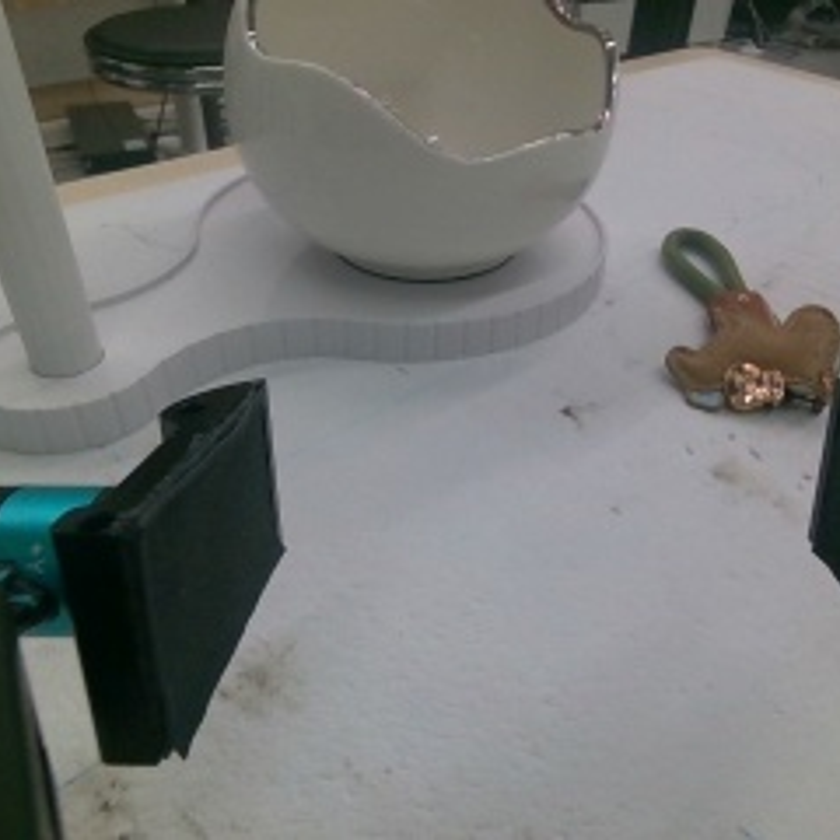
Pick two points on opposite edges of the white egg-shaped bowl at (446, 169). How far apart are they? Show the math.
Real size ≈ 12.1 cm
Edge pixels: (236, 140), (607, 140)
Size in the image = 607 - 236 = 371 px
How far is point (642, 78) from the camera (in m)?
0.57
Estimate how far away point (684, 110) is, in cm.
51.8
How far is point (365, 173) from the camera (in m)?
0.23
